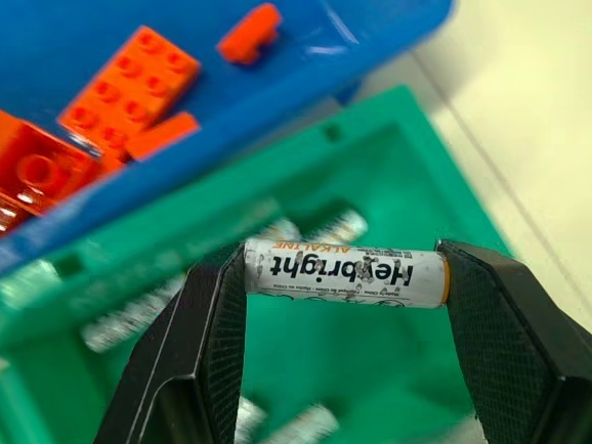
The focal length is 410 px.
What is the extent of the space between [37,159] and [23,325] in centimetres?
7.6

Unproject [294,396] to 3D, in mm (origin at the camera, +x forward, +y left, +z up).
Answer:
(174, 1, -76)

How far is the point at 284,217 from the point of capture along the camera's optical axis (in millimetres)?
183

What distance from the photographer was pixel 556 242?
0.777ft

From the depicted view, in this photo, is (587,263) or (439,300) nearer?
(439,300)

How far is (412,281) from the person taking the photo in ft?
0.311

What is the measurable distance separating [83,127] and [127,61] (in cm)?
3.9

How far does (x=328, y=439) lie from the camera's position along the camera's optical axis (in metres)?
0.173

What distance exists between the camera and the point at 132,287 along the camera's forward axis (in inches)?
5.99

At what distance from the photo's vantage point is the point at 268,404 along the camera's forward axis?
17.2 centimetres

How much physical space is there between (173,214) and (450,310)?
8.1 centimetres

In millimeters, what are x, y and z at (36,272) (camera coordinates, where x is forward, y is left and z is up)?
(110, 73, -14)

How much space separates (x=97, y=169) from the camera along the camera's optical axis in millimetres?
172

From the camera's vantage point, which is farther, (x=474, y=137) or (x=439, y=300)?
(x=474, y=137)

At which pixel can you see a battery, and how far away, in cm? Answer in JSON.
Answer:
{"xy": [327, 272], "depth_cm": 9.4}

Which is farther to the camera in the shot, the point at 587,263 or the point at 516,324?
the point at 587,263

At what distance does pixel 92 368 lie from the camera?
155mm

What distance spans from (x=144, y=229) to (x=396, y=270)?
0.242 feet
